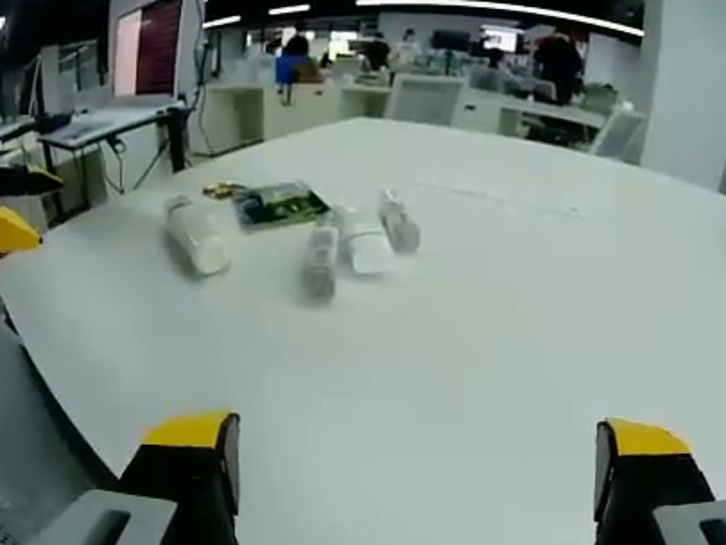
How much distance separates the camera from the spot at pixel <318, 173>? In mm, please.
662 mm
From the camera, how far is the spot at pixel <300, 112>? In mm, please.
2747 mm
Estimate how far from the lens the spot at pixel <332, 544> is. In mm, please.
153 mm
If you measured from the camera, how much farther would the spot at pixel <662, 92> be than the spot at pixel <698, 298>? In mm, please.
1494 mm
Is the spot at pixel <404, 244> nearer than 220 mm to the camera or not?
no
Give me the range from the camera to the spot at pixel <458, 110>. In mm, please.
1942 mm
